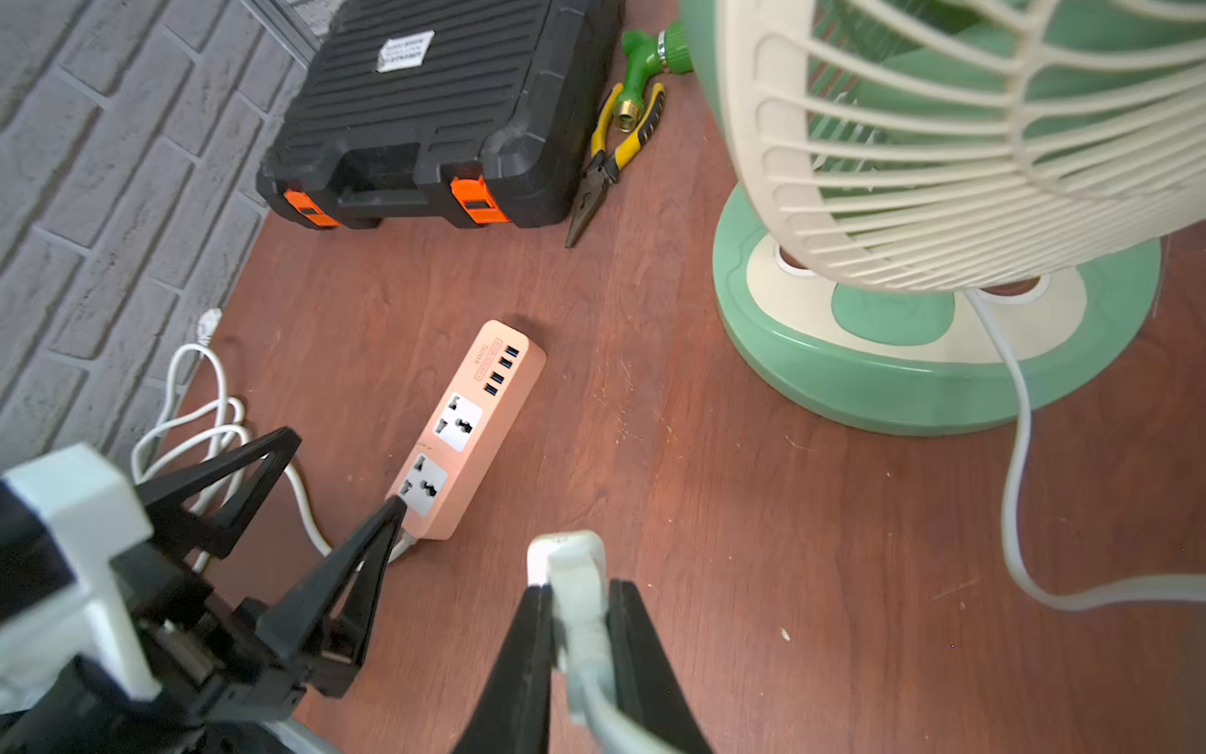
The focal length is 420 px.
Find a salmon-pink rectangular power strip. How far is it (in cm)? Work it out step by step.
Location: (496, 375)
Opposite edges: (432, 415), (497, 451)
Span in pixels = sqrt((497 - 432)^2 + (451 - 415)^2) = 74 px
Actual span: about 5.8 cm
Depth = focal length * actual span / span in pixels = 420 * 5.8 / 74 = 32.9 cm
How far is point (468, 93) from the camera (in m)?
0.373
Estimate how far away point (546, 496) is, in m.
0.314
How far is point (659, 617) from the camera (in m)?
0.261
